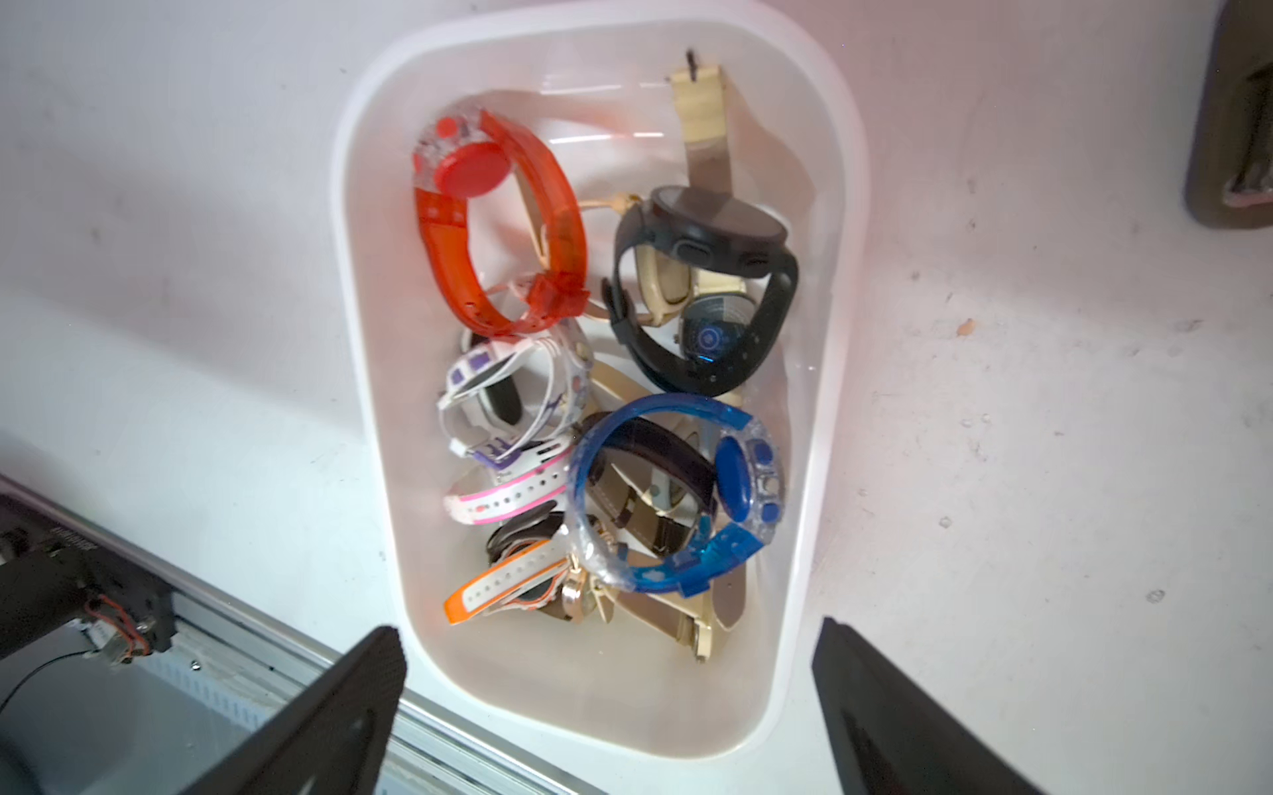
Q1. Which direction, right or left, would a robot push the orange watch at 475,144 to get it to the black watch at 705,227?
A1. right

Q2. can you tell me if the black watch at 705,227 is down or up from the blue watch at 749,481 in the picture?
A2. up

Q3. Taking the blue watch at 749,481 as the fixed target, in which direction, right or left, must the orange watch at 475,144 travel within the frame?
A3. right

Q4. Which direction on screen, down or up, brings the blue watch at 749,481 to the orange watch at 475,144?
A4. up

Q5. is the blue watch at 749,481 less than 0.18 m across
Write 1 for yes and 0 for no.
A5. 1

